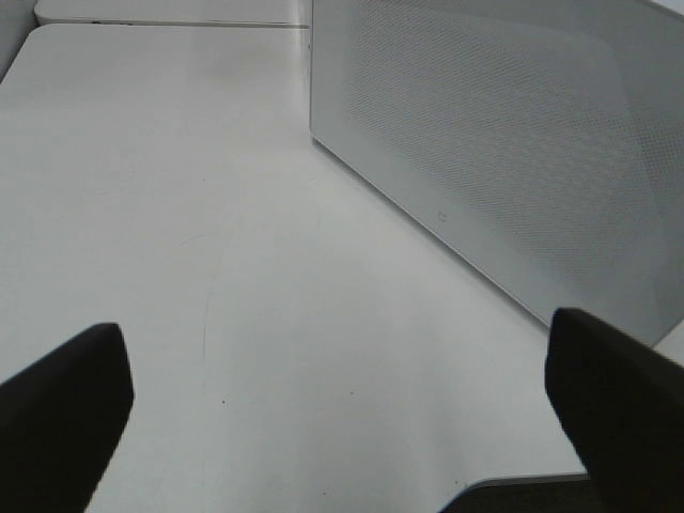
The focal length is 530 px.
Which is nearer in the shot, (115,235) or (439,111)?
(439,111)

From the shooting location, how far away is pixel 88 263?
45.2 cm

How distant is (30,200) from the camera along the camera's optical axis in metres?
0.496

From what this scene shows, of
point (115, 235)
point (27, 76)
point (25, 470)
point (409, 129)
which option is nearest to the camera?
point (25, 470)

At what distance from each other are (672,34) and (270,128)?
416 millimetres

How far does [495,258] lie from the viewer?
1.298 feet

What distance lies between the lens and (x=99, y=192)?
0.506 metres

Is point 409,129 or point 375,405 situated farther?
point 409,129

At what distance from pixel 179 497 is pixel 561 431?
263 mm

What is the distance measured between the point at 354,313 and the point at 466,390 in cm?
10.4

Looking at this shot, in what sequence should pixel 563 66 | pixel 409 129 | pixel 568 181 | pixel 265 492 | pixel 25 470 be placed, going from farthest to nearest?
1. pixel 409 129
2. pixel 265 492
3. pixel 568 181
4. pixel 563 66
5. pixel 25 470

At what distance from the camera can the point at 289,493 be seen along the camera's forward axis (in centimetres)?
34.1

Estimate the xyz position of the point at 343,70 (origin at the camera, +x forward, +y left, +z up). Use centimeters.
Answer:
(45.9, -0.3, 14.2)

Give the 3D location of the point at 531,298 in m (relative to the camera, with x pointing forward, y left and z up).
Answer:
(0.382, -0.138, -0.047)

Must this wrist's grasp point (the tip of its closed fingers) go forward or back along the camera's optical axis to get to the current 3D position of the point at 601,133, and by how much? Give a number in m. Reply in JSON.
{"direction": "forward", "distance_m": 0.160}

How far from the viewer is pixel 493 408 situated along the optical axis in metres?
0.385

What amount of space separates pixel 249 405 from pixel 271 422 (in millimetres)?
21

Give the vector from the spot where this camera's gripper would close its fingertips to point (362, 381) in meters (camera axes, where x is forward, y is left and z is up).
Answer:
(0.272, -0.017, -0.078)

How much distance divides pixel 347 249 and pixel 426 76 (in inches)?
6.70

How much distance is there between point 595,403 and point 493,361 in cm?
32.1

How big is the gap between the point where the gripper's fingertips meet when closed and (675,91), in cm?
21.5

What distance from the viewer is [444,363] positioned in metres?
0.406

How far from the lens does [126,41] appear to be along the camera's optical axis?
0.685 m

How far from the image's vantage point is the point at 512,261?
0.381 meters

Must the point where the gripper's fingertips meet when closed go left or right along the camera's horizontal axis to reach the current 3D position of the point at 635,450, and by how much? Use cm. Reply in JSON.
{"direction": "right", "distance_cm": 5.1}

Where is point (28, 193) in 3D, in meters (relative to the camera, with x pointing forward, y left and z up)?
(0.501, 0.293, 0.037)

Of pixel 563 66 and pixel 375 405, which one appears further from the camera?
pixel 375 405
